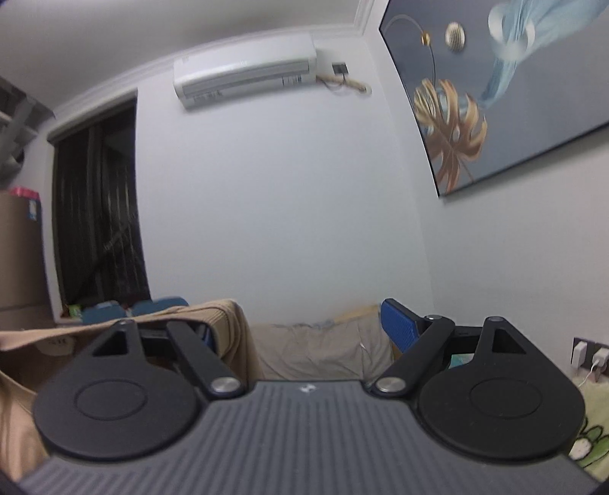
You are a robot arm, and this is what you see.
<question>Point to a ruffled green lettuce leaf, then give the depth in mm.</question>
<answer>The camera can't see the ruffled green lettuce leaf from here.</answer>
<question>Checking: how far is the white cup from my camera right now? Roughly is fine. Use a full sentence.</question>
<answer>No white cup in view, so I can't say.</answer>
